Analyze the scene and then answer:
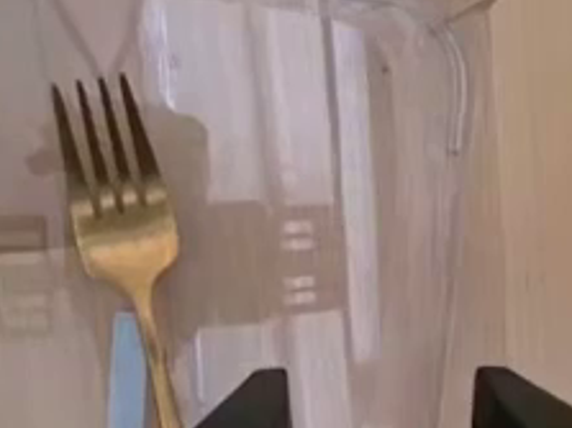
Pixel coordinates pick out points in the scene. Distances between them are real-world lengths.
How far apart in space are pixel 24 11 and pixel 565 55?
142mm

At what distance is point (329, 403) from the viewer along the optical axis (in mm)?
223

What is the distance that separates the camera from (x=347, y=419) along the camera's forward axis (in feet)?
0.736

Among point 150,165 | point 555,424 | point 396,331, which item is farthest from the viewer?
point 396,331

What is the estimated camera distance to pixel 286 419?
0.302 feet

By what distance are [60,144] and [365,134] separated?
7.8 centimetres

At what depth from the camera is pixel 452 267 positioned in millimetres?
228

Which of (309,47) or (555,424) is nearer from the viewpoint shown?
(555,424)

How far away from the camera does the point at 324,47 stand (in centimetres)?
22.0

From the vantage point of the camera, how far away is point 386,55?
0.730 feet

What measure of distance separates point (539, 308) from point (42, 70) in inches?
5.79

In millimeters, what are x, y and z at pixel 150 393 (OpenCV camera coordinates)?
(-35, 47, 214)

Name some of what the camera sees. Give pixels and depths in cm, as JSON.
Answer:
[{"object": "gold fork", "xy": [124, 239], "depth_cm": 20.4}]

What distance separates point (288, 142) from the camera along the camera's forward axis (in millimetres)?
219

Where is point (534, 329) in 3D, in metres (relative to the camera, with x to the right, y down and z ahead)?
(0.070, 0.033, 0.232)

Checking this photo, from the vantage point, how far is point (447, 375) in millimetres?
229

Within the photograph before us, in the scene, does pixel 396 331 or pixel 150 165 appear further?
pixel 396 331
